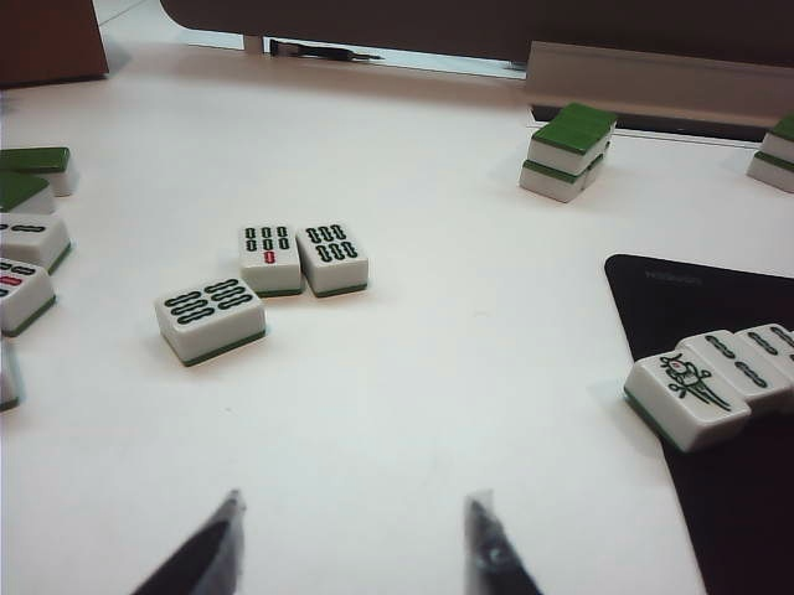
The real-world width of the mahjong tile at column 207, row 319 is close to 2 inches.
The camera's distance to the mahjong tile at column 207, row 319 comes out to 10 inches.
